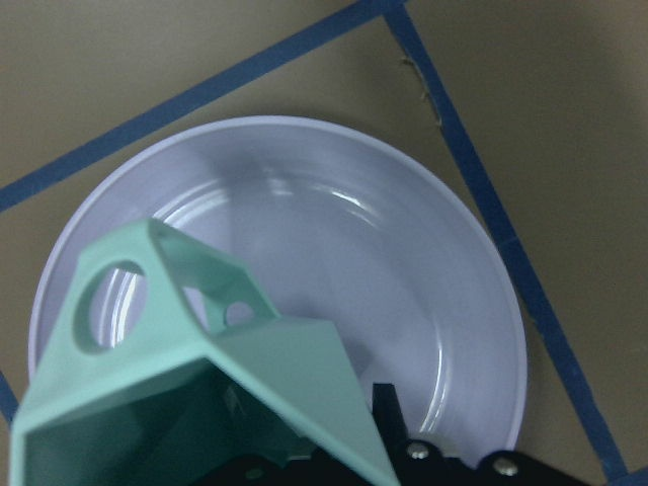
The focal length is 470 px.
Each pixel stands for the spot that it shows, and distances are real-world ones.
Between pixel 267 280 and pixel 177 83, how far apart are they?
0.097 meters

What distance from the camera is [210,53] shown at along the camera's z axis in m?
0.209

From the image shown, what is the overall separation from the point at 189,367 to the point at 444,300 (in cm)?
12.8

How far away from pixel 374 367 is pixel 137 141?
0.483 ft

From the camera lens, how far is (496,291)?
0.603 feet

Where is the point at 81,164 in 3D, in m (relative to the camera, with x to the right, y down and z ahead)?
(-0.113, -0.037, 0.216)

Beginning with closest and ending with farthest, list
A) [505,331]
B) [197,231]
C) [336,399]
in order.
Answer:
[336,399] → [505,331] → [197,231]

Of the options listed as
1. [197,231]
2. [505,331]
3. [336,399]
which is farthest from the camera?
[197,231]

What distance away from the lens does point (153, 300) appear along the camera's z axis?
10.5 cm

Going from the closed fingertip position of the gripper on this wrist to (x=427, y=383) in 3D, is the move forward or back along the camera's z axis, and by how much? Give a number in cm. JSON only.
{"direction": "forward", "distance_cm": 4.4}

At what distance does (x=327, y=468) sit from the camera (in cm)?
10.7

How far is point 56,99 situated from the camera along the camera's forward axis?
0.703ft

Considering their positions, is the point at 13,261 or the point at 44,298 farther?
the point at 13,261

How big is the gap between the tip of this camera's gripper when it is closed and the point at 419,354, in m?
0.053

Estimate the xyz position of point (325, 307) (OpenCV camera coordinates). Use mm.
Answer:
(-1, 28, 208)

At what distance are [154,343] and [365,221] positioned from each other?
12.0cm

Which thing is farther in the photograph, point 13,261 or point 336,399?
point 13,261

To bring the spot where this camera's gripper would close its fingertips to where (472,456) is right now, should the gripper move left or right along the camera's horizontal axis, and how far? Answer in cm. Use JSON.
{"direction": "right", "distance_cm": 4.8}

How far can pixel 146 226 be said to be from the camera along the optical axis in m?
0.119

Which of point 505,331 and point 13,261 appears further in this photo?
point 13,261

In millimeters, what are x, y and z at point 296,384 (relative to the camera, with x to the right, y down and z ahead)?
(-7, 33, 110)

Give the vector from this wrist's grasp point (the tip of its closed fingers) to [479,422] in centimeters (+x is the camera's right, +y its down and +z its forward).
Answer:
(5.1, 1.6, 3.4)

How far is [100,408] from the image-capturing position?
118 millimetres

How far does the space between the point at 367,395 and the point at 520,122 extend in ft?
0.449

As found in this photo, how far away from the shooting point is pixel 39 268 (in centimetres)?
21.9

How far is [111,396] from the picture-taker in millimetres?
105

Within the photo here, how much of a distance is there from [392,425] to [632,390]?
0.141m
